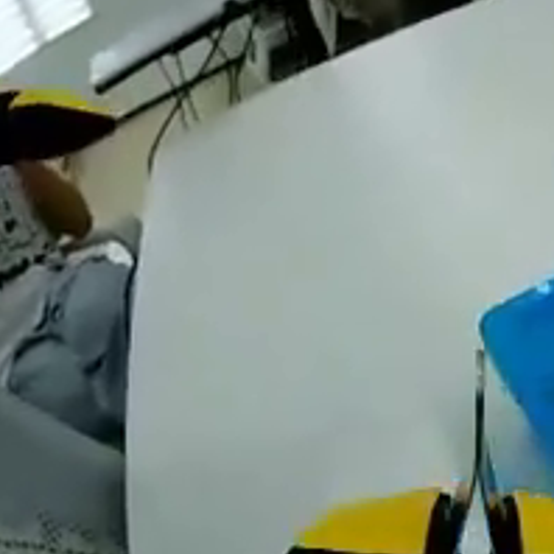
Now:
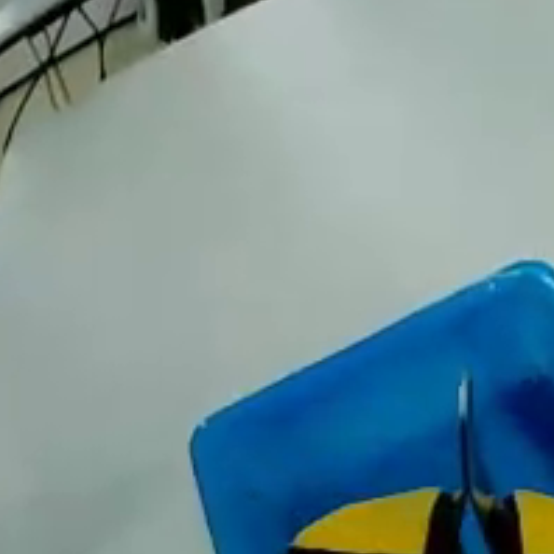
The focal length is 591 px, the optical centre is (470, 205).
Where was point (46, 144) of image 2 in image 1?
[196, 151]
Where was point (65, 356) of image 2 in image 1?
[263, 315]
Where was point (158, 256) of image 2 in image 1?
[357, 228]
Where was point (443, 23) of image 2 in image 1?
out of view
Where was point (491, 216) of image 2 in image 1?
out of view
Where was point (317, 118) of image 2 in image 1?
[497, 118]
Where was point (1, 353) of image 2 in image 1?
[181, 318]
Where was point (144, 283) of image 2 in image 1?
[346, 251]
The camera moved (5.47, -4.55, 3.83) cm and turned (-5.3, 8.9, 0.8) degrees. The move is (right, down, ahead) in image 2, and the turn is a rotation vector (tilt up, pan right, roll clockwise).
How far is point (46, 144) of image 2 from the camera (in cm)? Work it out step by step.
Same point in image 1: (196, 151)
Lens distortion: too large to triangulate
Depth by eye: about 47.4 cm
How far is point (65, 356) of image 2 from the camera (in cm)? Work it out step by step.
Same point in image 1: (263, 315)
Lens distortion: too large to triangulate
Depth by eye: about 25.2 cm
